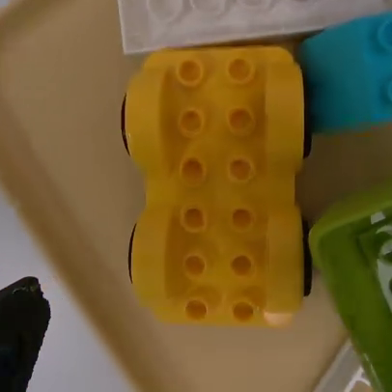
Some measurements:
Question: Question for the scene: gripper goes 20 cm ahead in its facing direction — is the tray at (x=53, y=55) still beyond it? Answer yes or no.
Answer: No.

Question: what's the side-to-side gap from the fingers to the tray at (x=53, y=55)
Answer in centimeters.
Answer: Left 7.0 cm.

